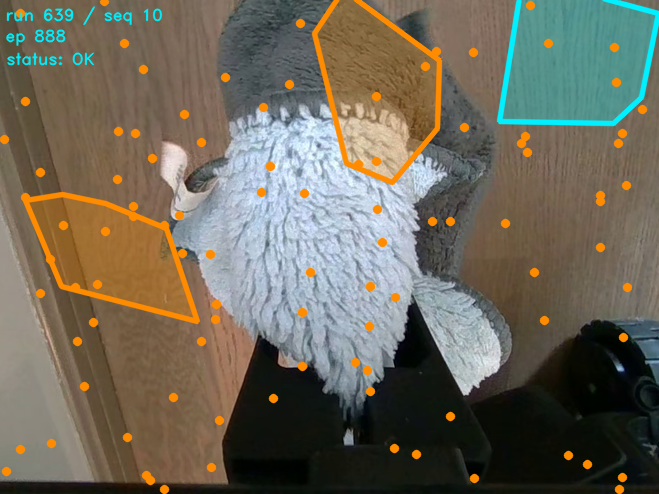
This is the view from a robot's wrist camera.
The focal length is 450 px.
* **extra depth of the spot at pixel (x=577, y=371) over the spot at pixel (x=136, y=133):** 10.7 centimetres
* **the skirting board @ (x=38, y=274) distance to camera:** 41.6 centimetres
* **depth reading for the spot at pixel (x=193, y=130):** 41.6 centimetres
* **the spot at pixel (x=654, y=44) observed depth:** 42.3 centimetres
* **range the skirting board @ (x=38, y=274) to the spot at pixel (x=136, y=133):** 17.0 centimetres
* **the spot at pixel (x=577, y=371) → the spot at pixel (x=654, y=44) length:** 33.4 centimetres
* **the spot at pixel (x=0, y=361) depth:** 37.6 centimetres
